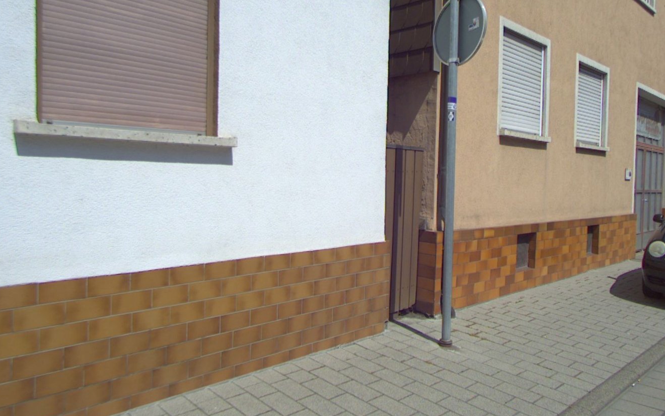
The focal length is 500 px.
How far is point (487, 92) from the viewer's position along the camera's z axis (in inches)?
230

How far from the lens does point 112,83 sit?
2978mm

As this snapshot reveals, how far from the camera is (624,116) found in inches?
359

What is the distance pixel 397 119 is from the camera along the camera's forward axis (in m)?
5.64

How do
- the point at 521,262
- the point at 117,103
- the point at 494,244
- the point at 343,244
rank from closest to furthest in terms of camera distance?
the point at 117,103
the point at 343,244
the point at 494,244
the point at 521,262

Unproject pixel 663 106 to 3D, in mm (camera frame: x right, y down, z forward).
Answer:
(7983, -2349, 11795)

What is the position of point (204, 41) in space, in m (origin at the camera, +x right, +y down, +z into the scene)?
(-0.88, -1.10, 3.41)

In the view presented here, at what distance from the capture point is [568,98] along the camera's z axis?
7.45 metres

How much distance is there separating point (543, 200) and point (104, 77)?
5997 millimetres

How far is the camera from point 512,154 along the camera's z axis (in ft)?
20.8

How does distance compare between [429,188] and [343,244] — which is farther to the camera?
[429,188]

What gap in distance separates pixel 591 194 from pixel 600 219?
479 mm

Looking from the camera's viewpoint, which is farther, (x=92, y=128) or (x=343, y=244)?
(x=343, y=244)

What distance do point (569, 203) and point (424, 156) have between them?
3585 mm

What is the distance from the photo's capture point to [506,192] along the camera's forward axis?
6.27 metres

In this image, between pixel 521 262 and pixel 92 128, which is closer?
pixel 92 128

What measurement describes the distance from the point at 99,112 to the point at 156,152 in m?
0.39

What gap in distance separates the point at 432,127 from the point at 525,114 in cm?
204

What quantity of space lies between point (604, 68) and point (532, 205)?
3449mm

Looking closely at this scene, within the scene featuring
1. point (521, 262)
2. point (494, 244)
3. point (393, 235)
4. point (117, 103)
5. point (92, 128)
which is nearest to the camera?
point (117, 103)

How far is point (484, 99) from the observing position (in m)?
5.81

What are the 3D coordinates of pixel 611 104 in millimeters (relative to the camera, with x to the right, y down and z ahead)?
(4907, -1758, 8633)

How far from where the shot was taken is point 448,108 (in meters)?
5.18
